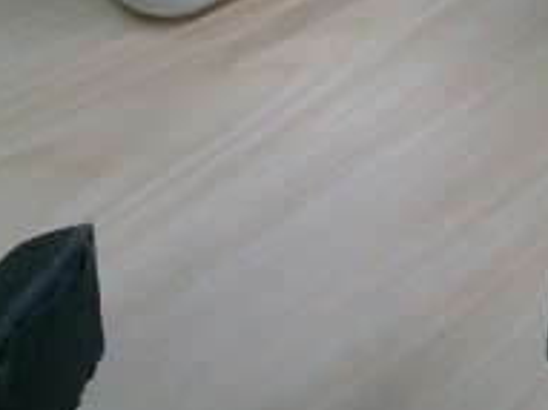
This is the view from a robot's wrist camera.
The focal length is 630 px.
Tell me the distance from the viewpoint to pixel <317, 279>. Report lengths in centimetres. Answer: Approximately 18 centimetres.
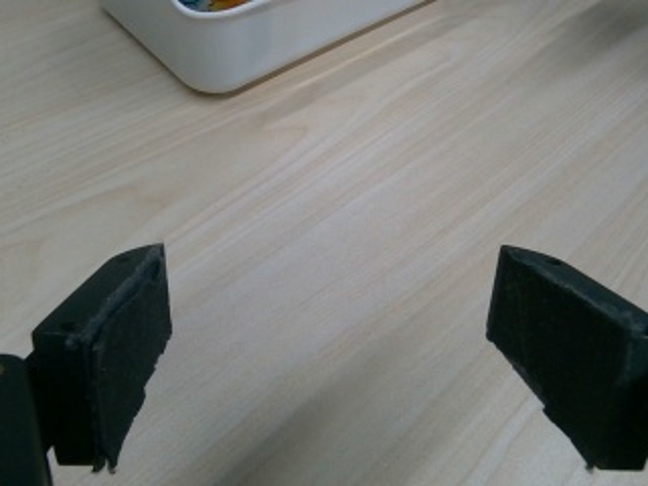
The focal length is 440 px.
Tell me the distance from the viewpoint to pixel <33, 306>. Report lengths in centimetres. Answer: Approximately 16 centimetres.
